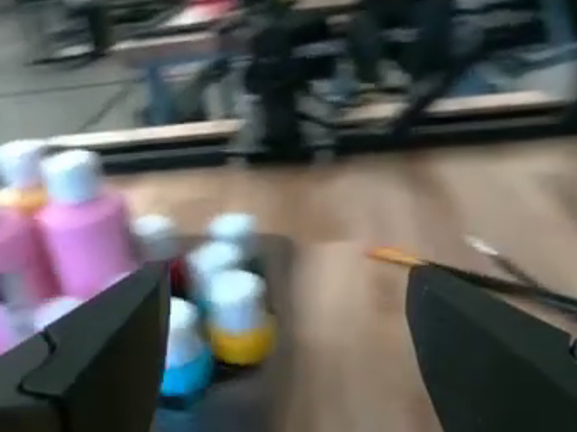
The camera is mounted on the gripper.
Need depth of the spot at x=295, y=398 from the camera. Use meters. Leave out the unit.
0.341

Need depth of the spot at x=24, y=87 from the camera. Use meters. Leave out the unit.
4.713

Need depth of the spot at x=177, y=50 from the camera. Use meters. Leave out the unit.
1.630

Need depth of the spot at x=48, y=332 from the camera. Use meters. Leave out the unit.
0.074

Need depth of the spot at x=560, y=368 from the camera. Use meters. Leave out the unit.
0.069

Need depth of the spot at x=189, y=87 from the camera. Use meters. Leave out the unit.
2.098

